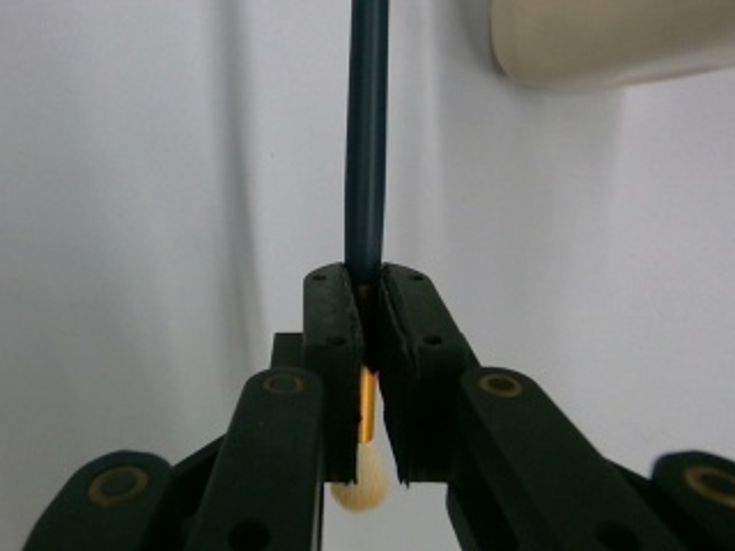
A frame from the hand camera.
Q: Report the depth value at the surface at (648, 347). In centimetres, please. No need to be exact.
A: 25 centimetres
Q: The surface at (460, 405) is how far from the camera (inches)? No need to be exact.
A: 3 inches
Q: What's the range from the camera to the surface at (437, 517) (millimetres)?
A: 213 millimetres
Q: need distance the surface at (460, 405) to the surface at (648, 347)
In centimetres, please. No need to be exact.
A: 22 centimetres
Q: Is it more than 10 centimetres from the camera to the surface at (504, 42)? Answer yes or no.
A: Yes
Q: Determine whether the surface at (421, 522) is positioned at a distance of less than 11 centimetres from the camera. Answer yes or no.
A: No
